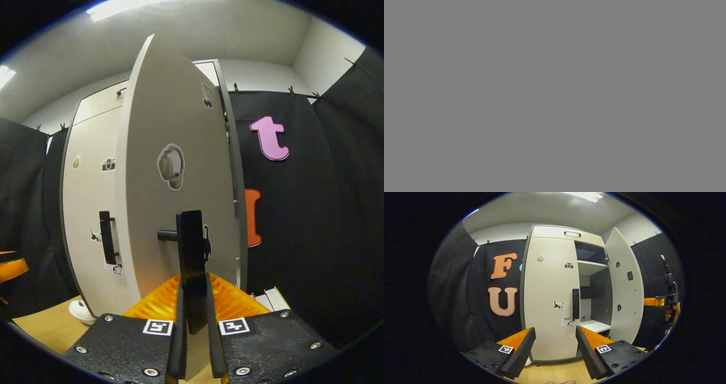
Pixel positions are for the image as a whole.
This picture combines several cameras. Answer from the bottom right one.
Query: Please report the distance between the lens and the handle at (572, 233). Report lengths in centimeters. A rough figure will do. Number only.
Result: 45
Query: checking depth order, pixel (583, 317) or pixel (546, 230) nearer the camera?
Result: pixel (546, 230)
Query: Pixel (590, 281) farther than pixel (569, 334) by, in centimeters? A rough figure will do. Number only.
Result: 35
